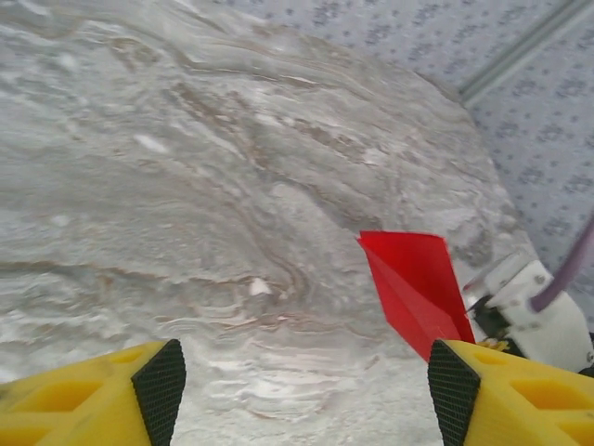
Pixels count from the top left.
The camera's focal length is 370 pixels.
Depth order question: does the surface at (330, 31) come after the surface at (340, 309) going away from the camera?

yep

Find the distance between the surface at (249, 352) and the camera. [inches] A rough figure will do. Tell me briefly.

13 inches.

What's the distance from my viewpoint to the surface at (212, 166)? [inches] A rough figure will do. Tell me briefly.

The depth is 15 inches.

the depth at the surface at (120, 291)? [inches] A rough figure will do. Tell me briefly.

Somewhere near 12 inches.

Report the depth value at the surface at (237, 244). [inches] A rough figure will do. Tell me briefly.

That's 14 inches.

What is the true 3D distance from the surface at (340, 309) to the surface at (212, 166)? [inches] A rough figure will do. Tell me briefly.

Looks like 8 inches.

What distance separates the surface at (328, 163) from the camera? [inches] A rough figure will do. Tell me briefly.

Roughly 19 inches from the viewpoint.

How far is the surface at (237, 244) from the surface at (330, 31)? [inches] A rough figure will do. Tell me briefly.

My estimate is 17 inches.

